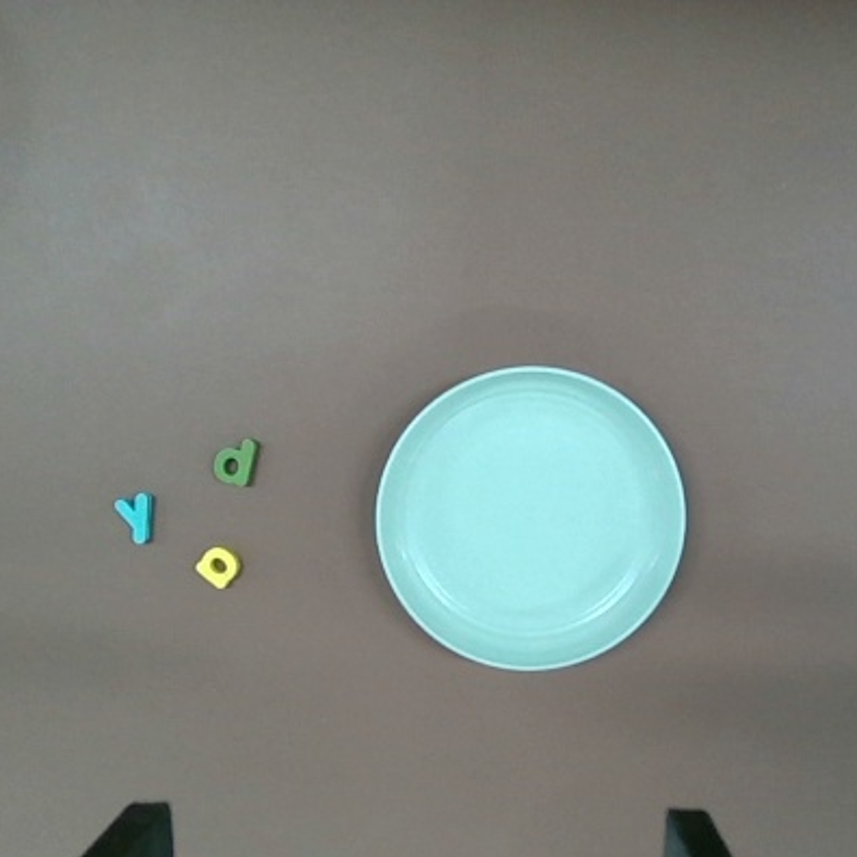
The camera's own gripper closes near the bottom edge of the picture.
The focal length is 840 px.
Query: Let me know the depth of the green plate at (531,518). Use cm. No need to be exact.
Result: Roughly 56cm
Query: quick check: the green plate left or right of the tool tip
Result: Right
